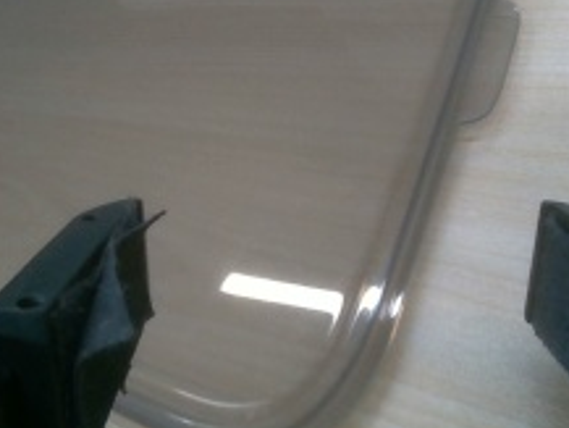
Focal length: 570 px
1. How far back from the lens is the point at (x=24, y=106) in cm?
The camera is 25.0 centimetres from the point at (x=24, y=106).
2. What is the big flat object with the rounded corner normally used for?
Covering a container
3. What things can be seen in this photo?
A clear plastic lid, a pale tabletop and two dark gripper fingers
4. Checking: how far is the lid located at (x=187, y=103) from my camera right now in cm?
Approximately 20.7 centimetres.
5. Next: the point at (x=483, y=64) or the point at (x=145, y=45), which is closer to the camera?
The point at (x=483, y=64).
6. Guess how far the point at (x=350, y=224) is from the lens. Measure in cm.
Its depth is about 15.5 centimetres.
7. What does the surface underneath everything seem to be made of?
It seems to be light-coloured wood or a wood-look material.
